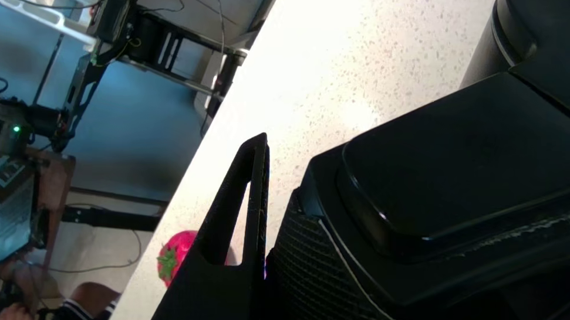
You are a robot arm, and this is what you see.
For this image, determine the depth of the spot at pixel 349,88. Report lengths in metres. 0.409 m.
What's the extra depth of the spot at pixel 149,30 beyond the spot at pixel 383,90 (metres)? 0.814 m.
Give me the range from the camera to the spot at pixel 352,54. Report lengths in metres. 0.416 m.
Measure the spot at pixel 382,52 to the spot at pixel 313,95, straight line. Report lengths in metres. 0.089 m.
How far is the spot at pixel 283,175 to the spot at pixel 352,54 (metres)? 0.154 m.
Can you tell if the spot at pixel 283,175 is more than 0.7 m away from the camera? No.
